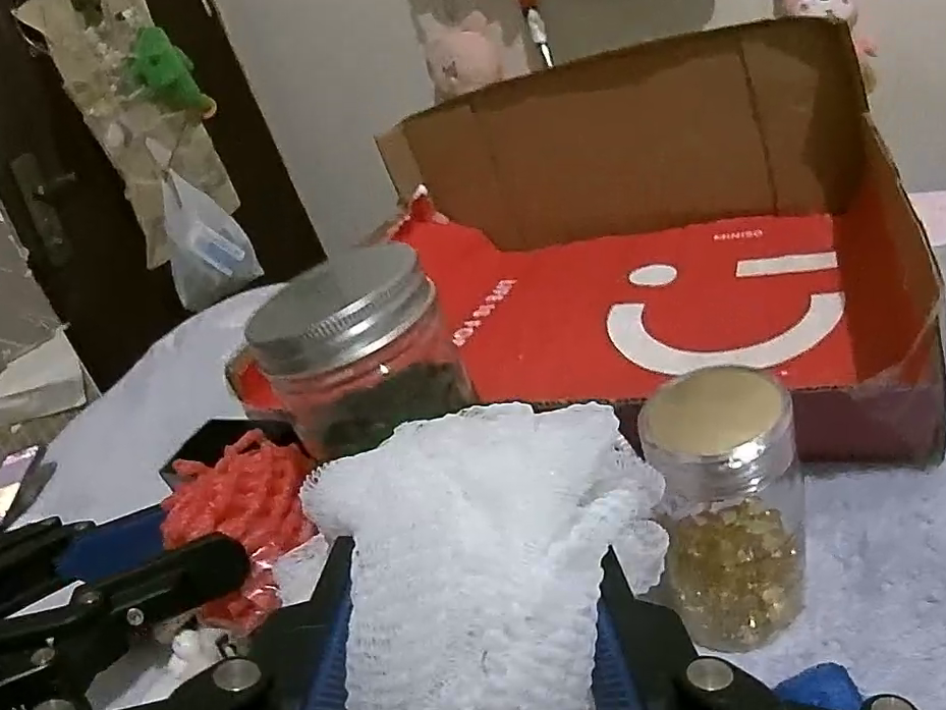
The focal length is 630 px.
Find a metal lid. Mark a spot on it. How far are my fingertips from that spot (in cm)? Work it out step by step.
Where the fingertips would meet: at (472, 567), depth ≈ 12.9 cm
Metal lid: at (333, 315), depth ≈ 16.0 cm
Forward = object depth - fingertip depth = 16.0 - 12.9 = 3.1 cm
Right of the fingertips ≈ -3.6 cm
Down from the fingertips ≈ -5.7 cm
Total distance = √(forward² + right² + down²) = √(3.1² + (-3.6)² + (-5.7)²) = 7.4 cm
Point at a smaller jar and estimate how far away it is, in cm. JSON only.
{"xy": [718, 430], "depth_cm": 14.2}
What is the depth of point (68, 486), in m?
0.47
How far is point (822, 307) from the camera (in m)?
0.29
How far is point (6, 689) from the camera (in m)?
0.10
